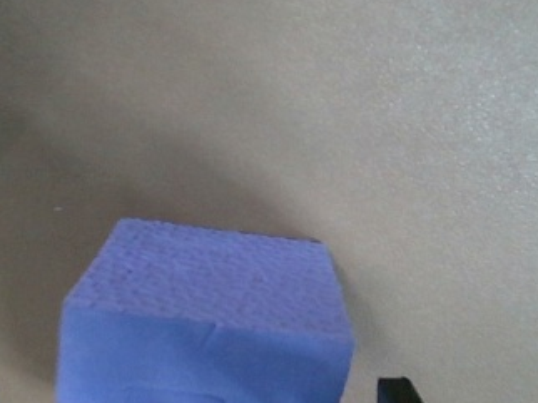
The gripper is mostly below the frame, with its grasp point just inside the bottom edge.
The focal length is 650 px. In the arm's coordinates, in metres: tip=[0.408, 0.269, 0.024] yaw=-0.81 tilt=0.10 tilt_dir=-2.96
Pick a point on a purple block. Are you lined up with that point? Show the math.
Purple block: pixel (206, 341)
Going straight down, the gripper lands at: (188, 388)
Offset right in the picture: about 0.008 m
Offset up in the picture: about 0.028 m
Picture right, in the arm's axes = (cos(yaw), sin(yaw)) = (cos(-0.81), sin(-0.81)) = (0.689, -0.724)
Picture up, in the arm's axes = (-sin(yaw), cos(yaw)) = (0.724, 0.689)
Move = offset right * picture right + offset up * picture up = 0.008 * (0.689, -0.724) + 0.028 * (0.724, 0.689) = (0.026, 0.013) m
New position = tip + move = (0.408, 0.269) + (0.026, 0.013) = (0.434, 0.282) m
Length of the move = sqrt(0.026^2 + 0.013^2) = 0.029 m
Lined up (within 0.02 m)? 0.029 >= 0.02, so no
